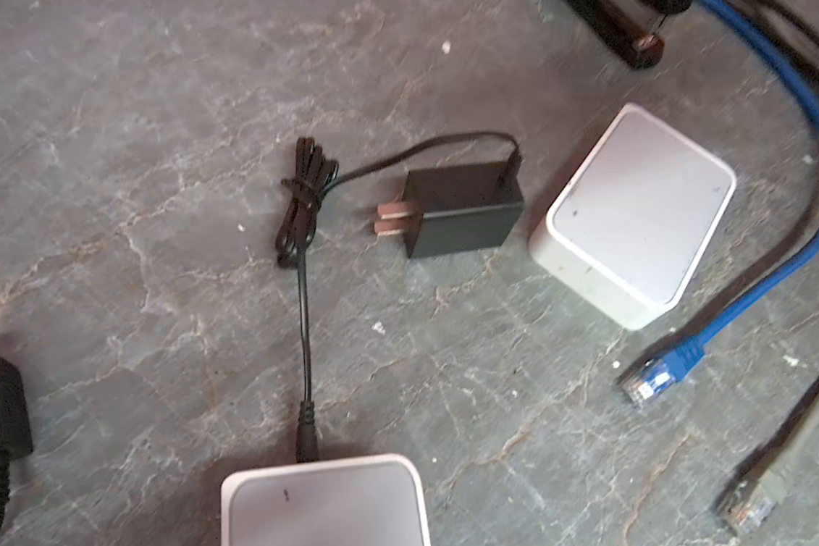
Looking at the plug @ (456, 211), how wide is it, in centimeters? Close to 3.8 cm.
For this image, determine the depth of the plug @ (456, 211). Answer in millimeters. Roughly 211 mm.
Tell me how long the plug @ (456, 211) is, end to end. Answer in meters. Somewhere around 0.068 m.
